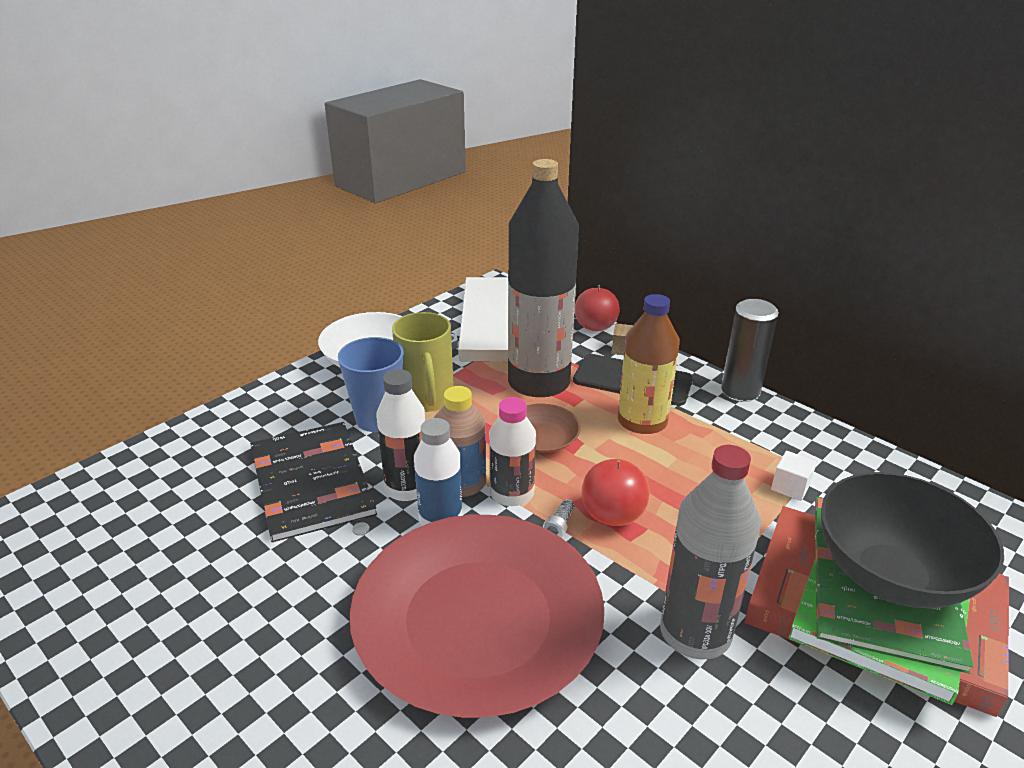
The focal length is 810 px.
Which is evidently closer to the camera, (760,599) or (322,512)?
(760,599)

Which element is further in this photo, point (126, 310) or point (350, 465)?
point (126, 310)

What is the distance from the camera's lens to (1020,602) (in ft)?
2.67

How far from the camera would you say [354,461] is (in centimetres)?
97.2

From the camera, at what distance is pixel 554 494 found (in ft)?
3.09

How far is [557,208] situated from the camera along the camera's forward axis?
3.178 ft

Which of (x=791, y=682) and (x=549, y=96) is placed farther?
(x=549, y=96)

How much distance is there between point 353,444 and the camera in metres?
1.02

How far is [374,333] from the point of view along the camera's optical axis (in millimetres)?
1209

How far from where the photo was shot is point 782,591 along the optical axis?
31.00 inches

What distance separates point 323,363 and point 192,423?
0.663 ft

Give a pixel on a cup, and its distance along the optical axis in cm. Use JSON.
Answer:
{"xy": [368, 382], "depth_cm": 98.0}

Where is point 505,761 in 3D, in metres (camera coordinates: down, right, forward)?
(0.315, -0.005, 0.674)

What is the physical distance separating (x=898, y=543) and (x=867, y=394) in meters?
0.50

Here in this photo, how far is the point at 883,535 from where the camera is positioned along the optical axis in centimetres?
80.5

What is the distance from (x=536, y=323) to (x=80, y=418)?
5.911 feet

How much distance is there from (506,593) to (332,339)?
0.52 m

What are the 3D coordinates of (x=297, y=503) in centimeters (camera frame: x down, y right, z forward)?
(13.5, -24.2, 91.2)

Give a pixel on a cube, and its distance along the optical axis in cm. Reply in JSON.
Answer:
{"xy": [793, 475], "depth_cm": 92.3}
